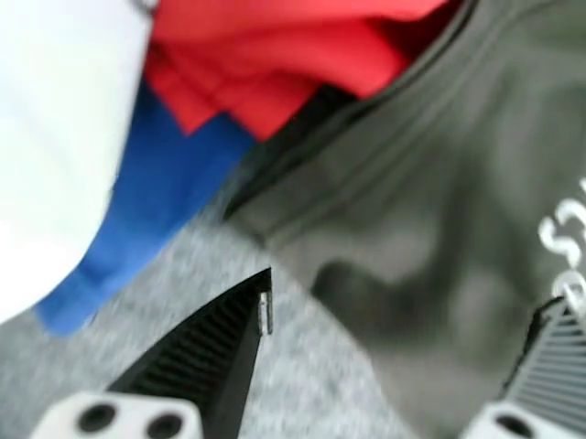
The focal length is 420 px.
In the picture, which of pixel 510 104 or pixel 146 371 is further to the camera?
pixel 510 104

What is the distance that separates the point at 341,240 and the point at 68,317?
3.17 inches

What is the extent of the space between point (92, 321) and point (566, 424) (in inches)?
5.11

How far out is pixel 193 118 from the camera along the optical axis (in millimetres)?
105

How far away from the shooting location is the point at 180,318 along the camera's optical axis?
0.432ft

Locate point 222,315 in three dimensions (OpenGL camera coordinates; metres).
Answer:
(-0.016, -0.026, -0.107)

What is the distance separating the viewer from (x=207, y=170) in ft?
0.377

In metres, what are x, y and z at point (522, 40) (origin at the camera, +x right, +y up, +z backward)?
(0.061, 0.045, -0.107)

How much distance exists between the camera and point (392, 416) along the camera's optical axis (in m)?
0.144

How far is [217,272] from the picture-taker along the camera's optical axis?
13.0cm

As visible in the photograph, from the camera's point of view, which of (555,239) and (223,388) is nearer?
(223,388)

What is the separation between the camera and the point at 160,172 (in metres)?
0.114

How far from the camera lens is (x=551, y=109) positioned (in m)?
0.113

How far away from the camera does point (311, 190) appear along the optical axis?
111mm

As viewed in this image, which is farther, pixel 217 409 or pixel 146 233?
pixel 146 233

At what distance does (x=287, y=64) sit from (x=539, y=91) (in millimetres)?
69

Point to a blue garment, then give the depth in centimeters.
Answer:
[138,182], 11.5 centimeters
